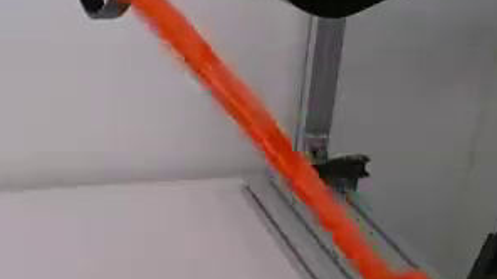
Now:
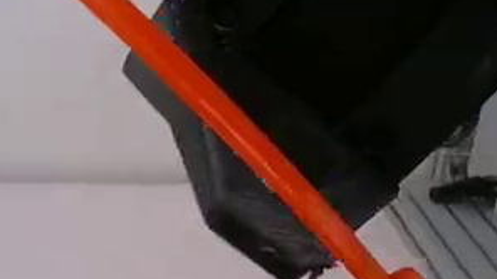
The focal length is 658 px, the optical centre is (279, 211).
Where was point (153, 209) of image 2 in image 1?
out of view
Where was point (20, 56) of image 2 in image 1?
out of view
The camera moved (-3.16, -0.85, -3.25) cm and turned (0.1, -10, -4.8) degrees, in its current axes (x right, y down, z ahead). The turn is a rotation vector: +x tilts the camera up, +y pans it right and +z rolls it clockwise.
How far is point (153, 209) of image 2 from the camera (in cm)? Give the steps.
Same point in image 1: out of view, so can't triangulate
Estimated depth ≈ 84.6 cm
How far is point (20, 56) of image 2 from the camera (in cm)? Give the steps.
Same point in image 1: out of view, so can't triangulate
Estimated depth ≈ 80.3 cm
